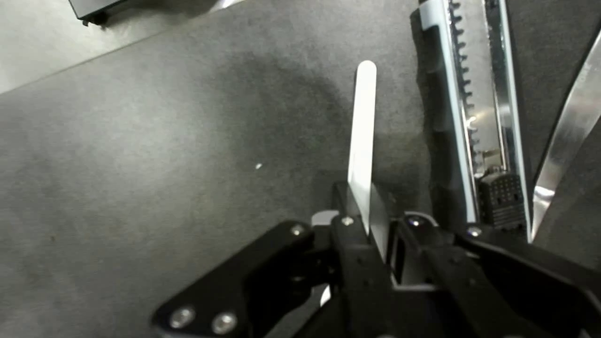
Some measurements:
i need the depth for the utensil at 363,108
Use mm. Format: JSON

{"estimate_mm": 159}

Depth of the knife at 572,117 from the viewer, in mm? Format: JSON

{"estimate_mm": 160}

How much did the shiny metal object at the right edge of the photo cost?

The photo can't show what it cost, so I can't tell.

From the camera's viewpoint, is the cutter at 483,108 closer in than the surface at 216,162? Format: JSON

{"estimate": true}

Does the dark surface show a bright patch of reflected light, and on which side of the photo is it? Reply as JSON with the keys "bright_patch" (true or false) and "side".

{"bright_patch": true, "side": "left"}

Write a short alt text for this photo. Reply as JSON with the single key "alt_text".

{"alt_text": "A black robotic gripper over a dark grey surface, with a thin white stick between its jaws and metal objects to the right"}

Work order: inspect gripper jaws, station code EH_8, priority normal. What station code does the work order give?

The work order gives the station code EH_8.

